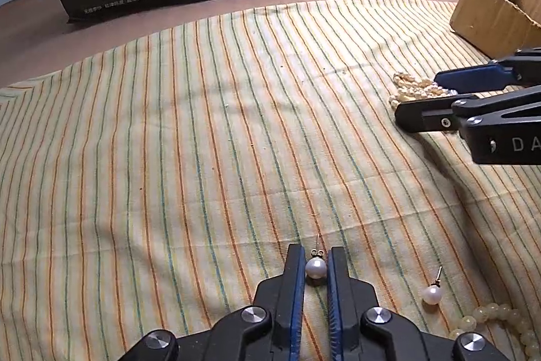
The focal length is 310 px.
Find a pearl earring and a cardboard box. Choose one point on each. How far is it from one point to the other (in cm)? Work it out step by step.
Pearl earring: at (316, 268), depth ≈ 11.7 cm
Cardboard box: at (501, 16), depth ≈ 19.9 cm
Gap in the image plane ≈ 23.6 cm
Depth gap = 19.9 - 11.7 = 8.2 cm
Distance = √(gap in the image plane² + depth gap²) = √(23.6² + 8.2²) = 25.0 cm
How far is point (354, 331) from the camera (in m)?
0.07
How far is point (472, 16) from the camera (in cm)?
22.6
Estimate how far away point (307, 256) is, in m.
0.12
